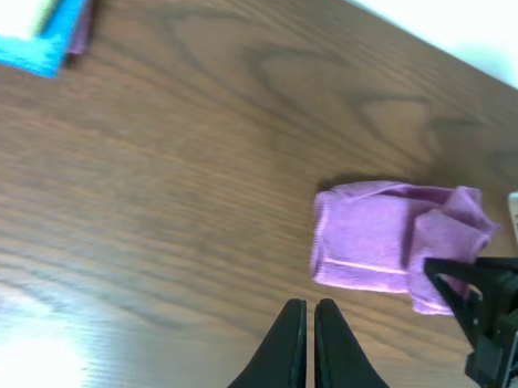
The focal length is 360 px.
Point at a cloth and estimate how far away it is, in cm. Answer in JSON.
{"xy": [390, 223], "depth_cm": 35.5}
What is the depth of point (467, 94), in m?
0.44
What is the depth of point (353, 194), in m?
0.35
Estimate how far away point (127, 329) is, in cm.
29.0
